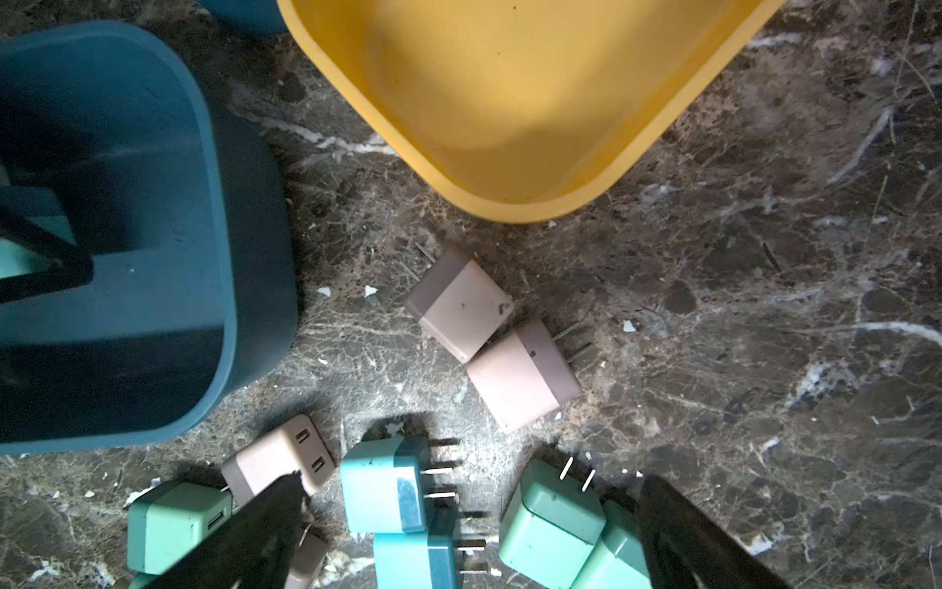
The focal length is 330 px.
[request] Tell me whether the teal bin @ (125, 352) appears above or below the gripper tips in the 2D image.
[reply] The teal bin @ (125, 352) appears above the gripper tips in the 2D image.
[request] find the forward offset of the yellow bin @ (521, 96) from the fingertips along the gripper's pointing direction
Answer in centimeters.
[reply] I'd say 14.6 cm.
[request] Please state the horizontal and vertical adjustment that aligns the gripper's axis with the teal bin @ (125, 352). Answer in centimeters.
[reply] You'd move 22.0 cm left and 3.5 cm down.
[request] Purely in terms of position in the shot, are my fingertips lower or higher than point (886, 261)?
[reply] The fingertips are lower in the shot.
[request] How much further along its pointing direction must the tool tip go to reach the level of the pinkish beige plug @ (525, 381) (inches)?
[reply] 2.6 in along the approach axis.
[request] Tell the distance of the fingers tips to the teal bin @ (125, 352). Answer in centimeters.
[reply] About 24.8 cm from the teal bin @ (125, 352).
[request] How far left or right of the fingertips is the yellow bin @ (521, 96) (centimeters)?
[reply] 2.9 cm right or so.
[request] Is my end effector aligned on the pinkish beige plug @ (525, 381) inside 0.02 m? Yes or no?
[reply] no
